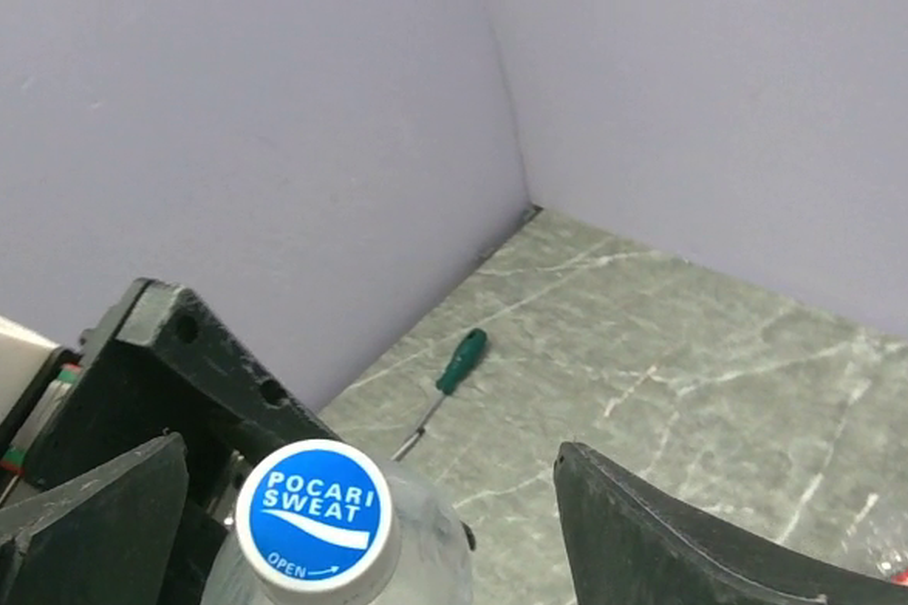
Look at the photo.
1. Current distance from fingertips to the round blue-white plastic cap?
Around 2.9 centimeters to the round blue-white plastic cap.
